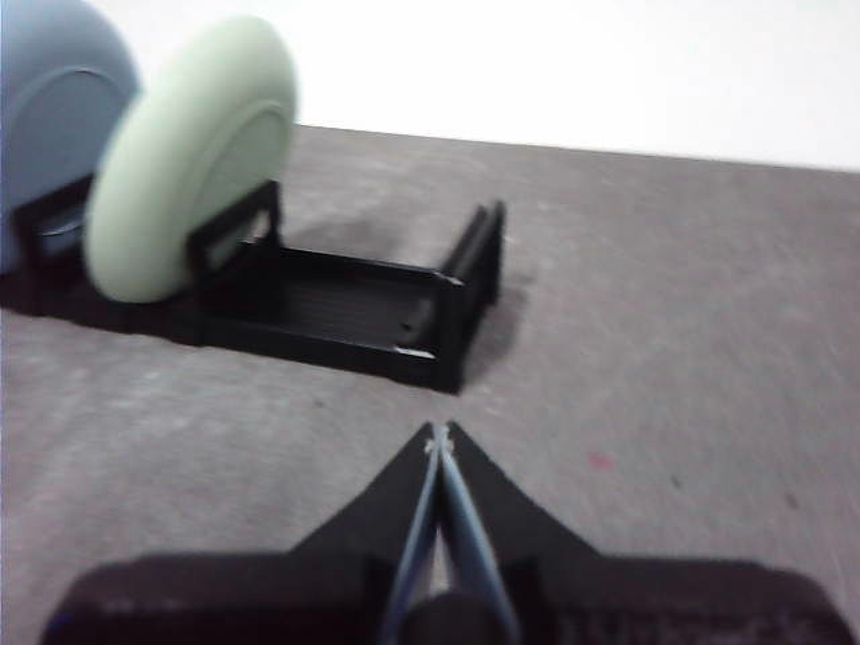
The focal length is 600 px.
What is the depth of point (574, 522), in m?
0.281
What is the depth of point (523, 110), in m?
0.751
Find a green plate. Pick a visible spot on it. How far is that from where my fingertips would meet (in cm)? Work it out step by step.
Where the fingertips would meet: pixel (440, 437), depth ~ 13.4 cm
Green plate: pixel (190, 153), depth ~ 32.2 cm
Forward = object depth - fingertip depth = 32.2 - 13.4 = 18.8 cm
Right of the fingertips ~ -13.2 cm
Down from the fingertips ~ -11.4 cm
Total distance = sqrt(forward**2 + right**2 + down**2) = sqrt(18.8**2 + (-13.2)**2 + (-11.4)**2) = 25.6 cm
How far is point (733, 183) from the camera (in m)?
0.647
